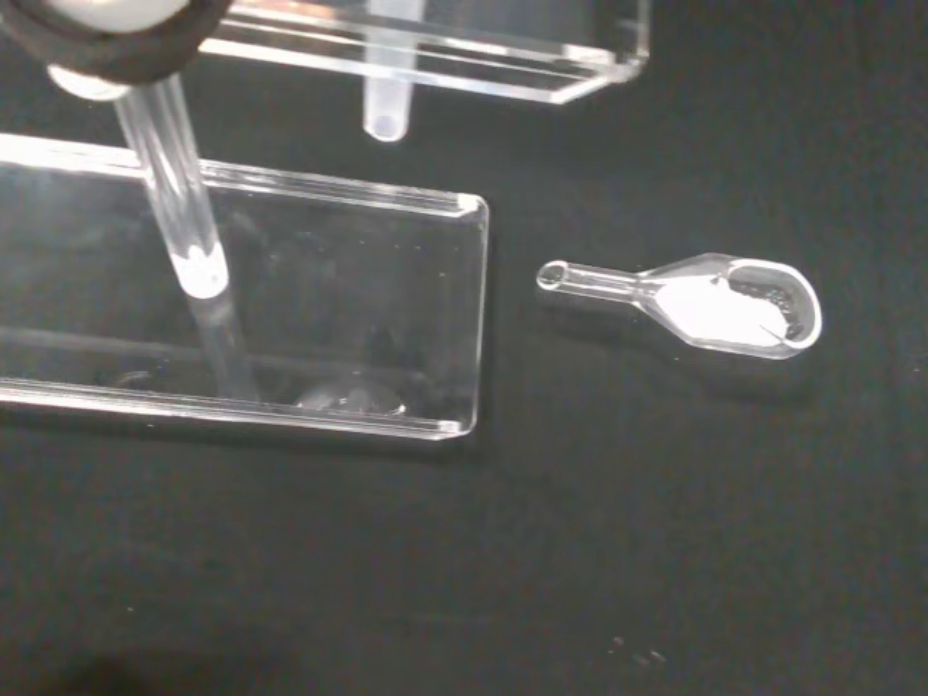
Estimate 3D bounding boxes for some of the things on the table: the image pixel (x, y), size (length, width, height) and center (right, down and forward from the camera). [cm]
clear weighing funnel: [715, 302]; [10.3, 3.1, 2.6]; [8.1, -1.9, 32.7] cm

